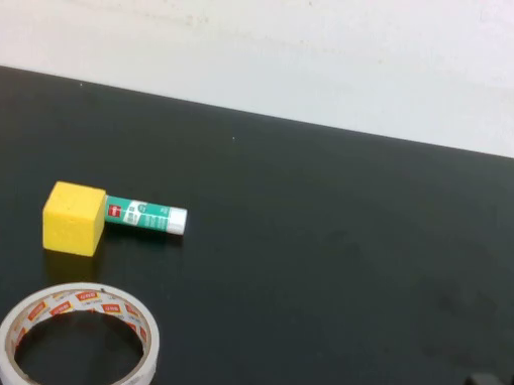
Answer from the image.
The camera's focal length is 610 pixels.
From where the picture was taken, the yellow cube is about 0.44 meters away.
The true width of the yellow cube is 0.05 meters.
